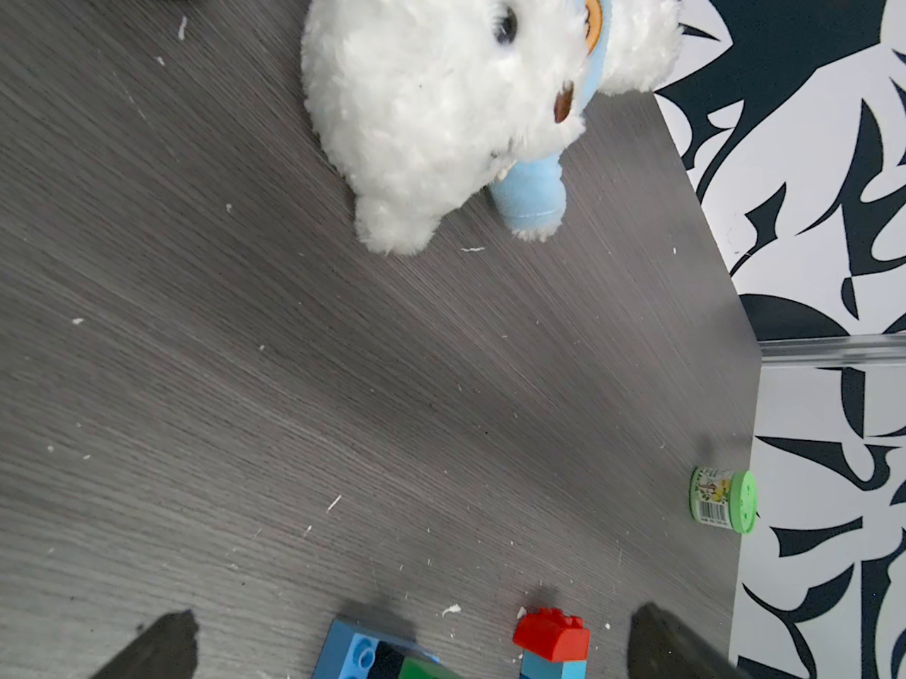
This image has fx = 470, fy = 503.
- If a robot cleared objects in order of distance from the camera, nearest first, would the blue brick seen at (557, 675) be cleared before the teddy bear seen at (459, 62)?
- No.
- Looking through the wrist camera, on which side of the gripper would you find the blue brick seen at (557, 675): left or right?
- Right.
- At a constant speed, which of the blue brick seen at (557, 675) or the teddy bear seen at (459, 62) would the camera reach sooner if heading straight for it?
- The teddy bear.
